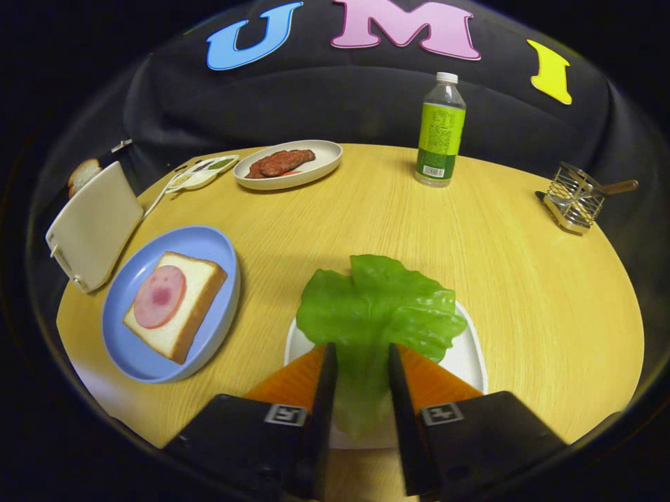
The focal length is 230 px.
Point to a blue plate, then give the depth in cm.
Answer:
(219, 251), 23.1 cm

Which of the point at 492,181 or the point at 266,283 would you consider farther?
the point at 492,181

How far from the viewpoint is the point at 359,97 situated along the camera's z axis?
44.7 cm

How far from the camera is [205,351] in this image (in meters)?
0.138

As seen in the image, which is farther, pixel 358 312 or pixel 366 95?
pixel 366 95

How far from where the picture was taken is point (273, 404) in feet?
0.219

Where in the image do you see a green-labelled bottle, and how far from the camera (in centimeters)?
(441, 132), 25.2 centimeters

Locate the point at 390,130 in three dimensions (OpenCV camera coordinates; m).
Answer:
(0.131, -0.361, 0.505)

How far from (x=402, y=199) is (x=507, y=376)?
27.6 centimetres

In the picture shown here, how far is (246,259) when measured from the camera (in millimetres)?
244

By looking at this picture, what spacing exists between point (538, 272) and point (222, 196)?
0.486 m

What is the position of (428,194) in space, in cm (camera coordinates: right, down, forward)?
(13.6, -9.8, 31.0)

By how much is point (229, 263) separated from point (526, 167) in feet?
2.515

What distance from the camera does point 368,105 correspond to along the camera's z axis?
0.461 metres

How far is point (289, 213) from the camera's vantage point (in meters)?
0.304

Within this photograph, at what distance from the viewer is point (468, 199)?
0.296 metres

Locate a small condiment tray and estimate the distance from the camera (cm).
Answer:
(202, 173), 43.5 cm

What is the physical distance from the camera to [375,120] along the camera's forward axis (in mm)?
494

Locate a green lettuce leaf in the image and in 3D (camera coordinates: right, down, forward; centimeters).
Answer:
(376, 307), at (3.0, 4.8, 16.0)

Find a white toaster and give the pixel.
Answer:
[95, 223]

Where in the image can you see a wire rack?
(573, 199)

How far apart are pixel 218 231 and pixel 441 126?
319mm

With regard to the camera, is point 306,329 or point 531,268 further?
point 531,268
